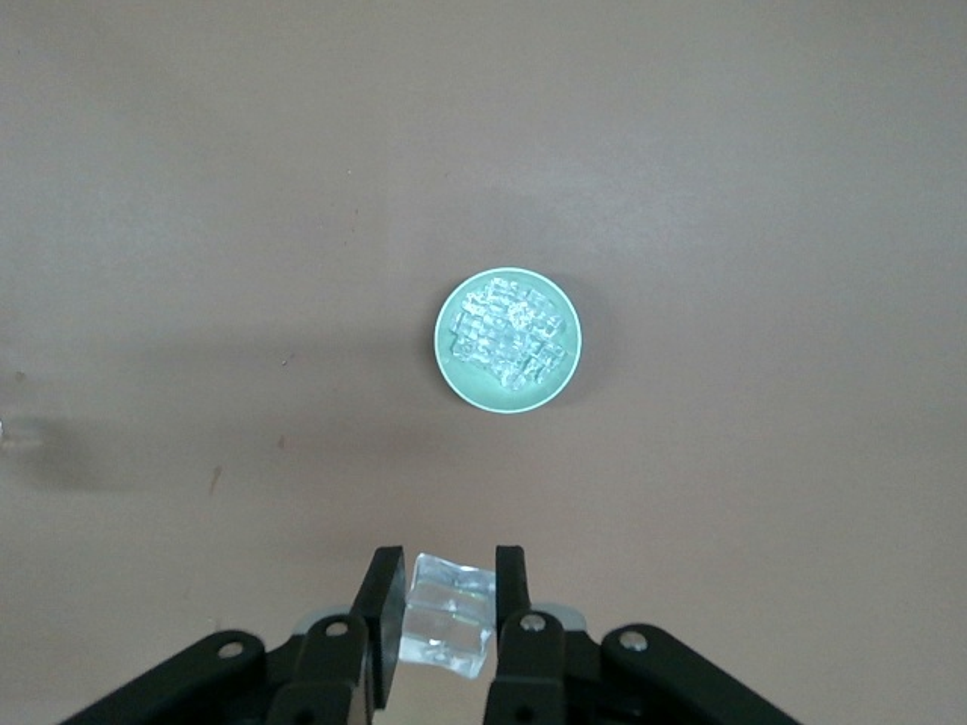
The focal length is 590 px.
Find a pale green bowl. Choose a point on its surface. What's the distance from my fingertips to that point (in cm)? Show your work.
Where the fingertips would meet: pixel (448, 577), depth ≈ 16.4 cm
Pale green bowl: pixel (472, 381), depth ≈ 56.5 cm
Forward = object depth - fingertip depth = 56.5 - 16.4 = 40.1 cm
Right of the fingertips ≈ -0.3 cm
Down from the fingertips ≈ -4.4 cm
Total distance = √(forward² + right² + down²) = √(40.1² + (-0.3)² + (-4.4)²) = 40.3 cm
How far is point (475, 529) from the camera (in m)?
0.625
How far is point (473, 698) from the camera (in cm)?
66.1
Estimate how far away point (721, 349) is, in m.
0.586
